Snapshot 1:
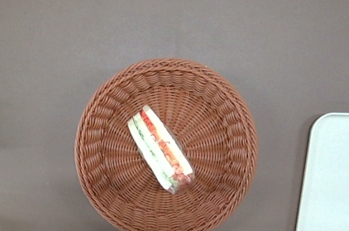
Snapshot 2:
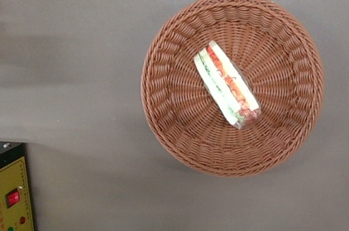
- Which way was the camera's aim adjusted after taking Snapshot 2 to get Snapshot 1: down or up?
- Up
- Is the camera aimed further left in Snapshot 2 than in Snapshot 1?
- Yes
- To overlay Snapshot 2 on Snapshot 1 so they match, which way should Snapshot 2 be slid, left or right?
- Left
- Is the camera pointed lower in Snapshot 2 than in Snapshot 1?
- Yes
